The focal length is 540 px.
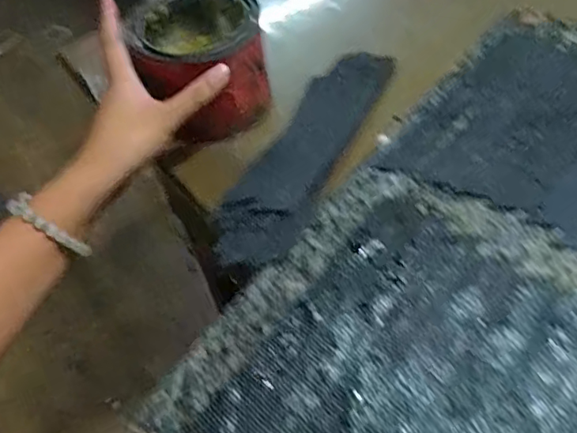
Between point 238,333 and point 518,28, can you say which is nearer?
point 238,333

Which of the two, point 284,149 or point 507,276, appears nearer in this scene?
point 507,276

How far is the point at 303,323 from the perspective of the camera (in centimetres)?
33.8

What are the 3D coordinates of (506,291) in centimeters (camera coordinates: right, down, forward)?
(13.8, 4.8, 34.3)

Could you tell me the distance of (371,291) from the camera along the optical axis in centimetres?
34.6

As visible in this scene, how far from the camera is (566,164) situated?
0.403m

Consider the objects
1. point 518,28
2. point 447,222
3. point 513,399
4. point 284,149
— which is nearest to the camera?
point 513,399

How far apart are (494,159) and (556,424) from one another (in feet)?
0.636

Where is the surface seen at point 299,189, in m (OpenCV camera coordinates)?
(0.008, -0.020, 0.403)

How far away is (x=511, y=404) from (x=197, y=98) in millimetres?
280

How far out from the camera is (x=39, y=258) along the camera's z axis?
1.177 feet

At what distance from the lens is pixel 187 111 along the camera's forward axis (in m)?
0.387

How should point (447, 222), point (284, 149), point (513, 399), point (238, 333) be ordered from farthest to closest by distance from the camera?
point (284, 149) > point (447, 222) > point (238, 333) > point (513, 399)

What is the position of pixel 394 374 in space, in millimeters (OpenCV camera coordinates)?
(61, 92, 315)

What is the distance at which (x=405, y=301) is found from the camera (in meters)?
0.341

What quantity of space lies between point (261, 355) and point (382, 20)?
1.361ft

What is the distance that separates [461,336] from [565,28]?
33.9cm

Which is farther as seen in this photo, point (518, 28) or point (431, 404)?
point (518, 28)

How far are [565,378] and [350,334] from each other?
0.406ft

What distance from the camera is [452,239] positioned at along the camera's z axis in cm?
37.0

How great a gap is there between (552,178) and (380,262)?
14.8 cm

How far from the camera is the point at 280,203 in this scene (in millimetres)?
396

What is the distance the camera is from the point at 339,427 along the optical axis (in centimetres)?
30.1
